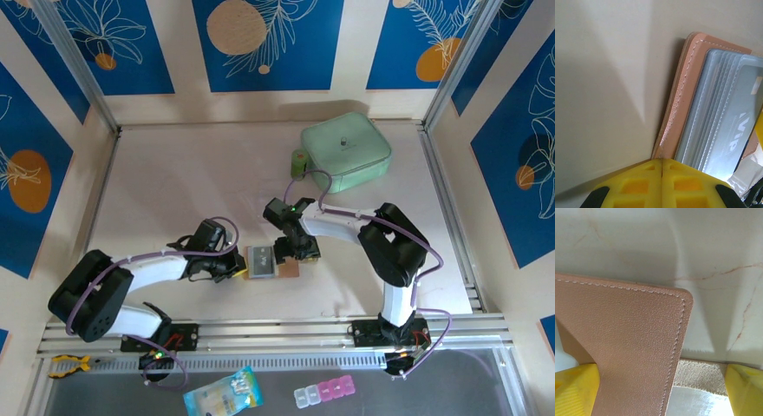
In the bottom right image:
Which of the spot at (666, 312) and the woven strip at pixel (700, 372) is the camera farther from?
The woven strip at pixel (700, 372)

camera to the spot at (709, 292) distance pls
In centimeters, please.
7.4 cm

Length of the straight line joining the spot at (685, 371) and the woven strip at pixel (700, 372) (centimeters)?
0.8 cm

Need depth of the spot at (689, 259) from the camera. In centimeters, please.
6.8 cm

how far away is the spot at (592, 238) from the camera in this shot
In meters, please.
0.065 m

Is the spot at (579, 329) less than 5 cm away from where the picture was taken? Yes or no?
No

